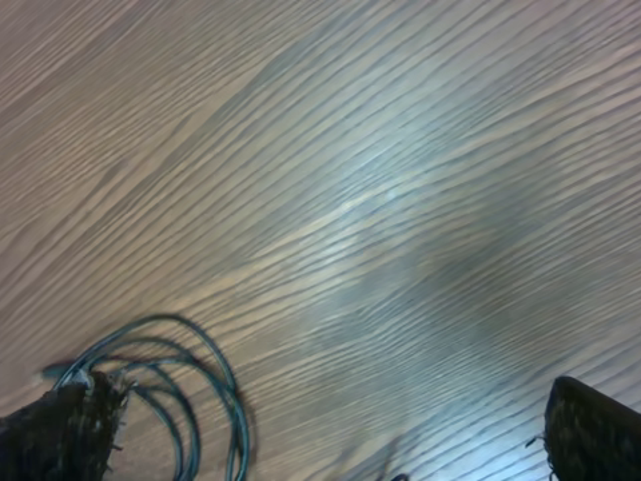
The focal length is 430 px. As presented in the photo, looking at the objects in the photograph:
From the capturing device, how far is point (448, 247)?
303 millimetres

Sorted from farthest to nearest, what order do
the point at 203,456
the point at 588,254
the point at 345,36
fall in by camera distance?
the point at 203,456, the point at 345,36, the point at 588,254

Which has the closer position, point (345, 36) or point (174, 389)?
point (345, 36)

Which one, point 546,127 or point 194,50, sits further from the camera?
point 194,50

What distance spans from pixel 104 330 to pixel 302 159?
0.723 ft

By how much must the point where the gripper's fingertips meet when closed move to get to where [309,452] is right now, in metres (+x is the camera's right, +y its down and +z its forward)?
(-0.012, 0.130, 0.241)

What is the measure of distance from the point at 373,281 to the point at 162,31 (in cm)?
25.2

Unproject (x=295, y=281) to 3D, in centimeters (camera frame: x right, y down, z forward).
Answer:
(-1.8, 3.1, 32.9)

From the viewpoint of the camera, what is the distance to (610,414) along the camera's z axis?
7.4 cm

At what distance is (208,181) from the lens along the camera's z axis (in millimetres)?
339

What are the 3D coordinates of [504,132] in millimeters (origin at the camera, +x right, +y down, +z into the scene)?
(125, -73, 289)

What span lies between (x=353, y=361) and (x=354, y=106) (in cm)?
18.7

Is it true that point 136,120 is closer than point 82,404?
No

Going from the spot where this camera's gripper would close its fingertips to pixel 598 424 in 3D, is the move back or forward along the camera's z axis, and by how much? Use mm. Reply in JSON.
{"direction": "back", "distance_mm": 18}

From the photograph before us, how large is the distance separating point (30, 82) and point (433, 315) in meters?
0.379

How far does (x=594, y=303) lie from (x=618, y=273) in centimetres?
2.6

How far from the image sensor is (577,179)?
0.281 m

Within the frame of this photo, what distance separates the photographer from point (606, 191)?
0.277 meters

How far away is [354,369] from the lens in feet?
1.062

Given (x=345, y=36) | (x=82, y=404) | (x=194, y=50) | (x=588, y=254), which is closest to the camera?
(x=82, y=404)

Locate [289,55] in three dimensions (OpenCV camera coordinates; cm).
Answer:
(-2.3, -13.6, 31.8)

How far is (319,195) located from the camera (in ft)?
1.051

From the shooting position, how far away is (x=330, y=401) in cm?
33.0

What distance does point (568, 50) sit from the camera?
0.906ft

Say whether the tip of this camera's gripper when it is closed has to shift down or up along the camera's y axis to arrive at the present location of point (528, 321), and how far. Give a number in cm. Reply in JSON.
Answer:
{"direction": "down", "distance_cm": 2.2}

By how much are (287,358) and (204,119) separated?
19.5cm

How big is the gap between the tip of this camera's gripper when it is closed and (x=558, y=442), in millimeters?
48
